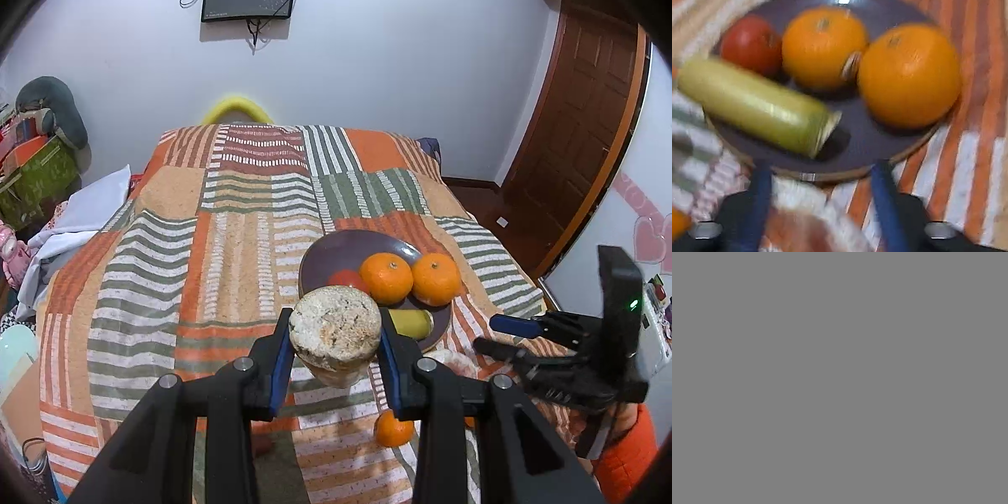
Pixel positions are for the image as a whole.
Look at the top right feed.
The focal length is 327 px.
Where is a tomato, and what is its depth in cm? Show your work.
Location: (751, 46)
Edges: (724, 32), (781, 54)
Span in pixels = √((781 − 724)² + (54 − 32)²) = 61 px
True span ≈ 4.6 cm
Distance = focal length × true span ÷ span in pixels = 327 × 4.6 ÷ 61 = 24.7 cm
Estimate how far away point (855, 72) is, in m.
0.22
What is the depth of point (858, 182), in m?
0.19
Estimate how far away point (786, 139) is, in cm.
19.3
